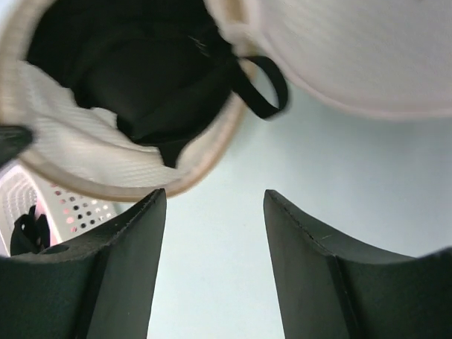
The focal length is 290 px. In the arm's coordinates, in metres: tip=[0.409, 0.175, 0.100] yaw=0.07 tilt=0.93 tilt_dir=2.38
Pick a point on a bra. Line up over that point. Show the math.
Bra: at (132, 51)
Going straight down, the gripper lands at: (290, 164)
Offset right in the image ≈ -0.064 m
Offset up in the image ≈ 0.075 m
Image right, in the arm's axes = (cos(yaw), sin(yaw)) = (cos(0.07), sin(0.07)) = (0.998, 0.070)
Image up, in the arm's axes = (-sin(yaw), cos(yaw)) = (-0.070, 0.998)
Move = offset right · image right + offset up · image up = -0.064 · (0.998, 0.070) + 0.075 · (-0.070, 0.998) = (-0.069, 0.070) m
Target = tip + move = (0.409, 0.175) + (-0.069, 0.070) = (0.340, 0.245) m
Length of the move = √((-0.069)² + 0.070²) = 0.098 m
Lined up already (within 0.02 m)? 0.098 ≥ 0.02, so no
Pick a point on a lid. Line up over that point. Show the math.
Lid: at (348, 45)
Going straight down, the gripper lands at: (290, 164)
Offset right in the image ≈ 0.038 m
Offset up in the image ≈ 0.075 m
Image right, in the arm's axes = (cos(yaw), sin(yaw)) = (cos(0.07), sin(0.07)) = (0.998, 0.070)
Image up, in the arm's axes = (-sin(yaw), cos(yaw)) = (-0.070, 0.998)
Move = offset right · image right + offset up · image up = 0.038 · (0.998, 0.070) + 0.075 · (-0.070, 0.998) = (0.033, 0.078) m
Target = tip + move = (0.409, 0.175) + (0.033, 0.078) = (0.442, 0.253) m
Length of the move = √(0.033² + 0.078²) = 0.085 m
Lined up already (within 0.02 m)? 0.085 ≥ 0.02, so no
